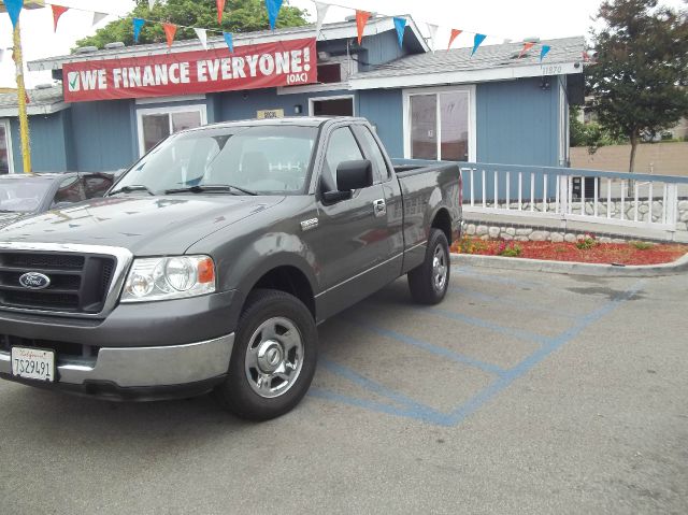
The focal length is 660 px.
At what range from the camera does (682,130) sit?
149 feet

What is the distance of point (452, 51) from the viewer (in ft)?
57.8

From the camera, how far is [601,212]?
1241 centimetres

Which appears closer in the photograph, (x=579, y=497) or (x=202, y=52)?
(x=579, y=497)

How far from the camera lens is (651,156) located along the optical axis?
1088 inches

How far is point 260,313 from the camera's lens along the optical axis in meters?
3.85

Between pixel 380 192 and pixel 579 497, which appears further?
pixel 380 192

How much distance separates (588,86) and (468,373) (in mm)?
13425

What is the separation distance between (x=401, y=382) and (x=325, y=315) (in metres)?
0.74

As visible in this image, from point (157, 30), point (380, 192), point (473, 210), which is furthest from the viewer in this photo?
point (157, 30)

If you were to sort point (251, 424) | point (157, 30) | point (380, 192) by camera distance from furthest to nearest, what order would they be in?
1. point (157, 30)
2. point (380, 192)
3. point (251, 424)

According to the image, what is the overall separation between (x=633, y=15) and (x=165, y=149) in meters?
14.3

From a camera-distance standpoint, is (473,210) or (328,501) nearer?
(328,501)

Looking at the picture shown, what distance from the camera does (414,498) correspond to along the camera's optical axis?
3.16m

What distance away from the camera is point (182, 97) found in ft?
52.7

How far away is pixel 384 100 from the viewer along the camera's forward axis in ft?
46.9

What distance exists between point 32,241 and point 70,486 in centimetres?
136

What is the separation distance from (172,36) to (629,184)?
10749 mm

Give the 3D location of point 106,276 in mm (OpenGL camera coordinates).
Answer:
(-1264, -103, -3502)

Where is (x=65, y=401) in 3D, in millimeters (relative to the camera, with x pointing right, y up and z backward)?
(-1914, -988, -4508)

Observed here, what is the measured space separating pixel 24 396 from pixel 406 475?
9.40 ft

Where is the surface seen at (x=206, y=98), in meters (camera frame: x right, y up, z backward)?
(-3.29, 3.82, -15.78)

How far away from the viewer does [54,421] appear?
4184 millimetres
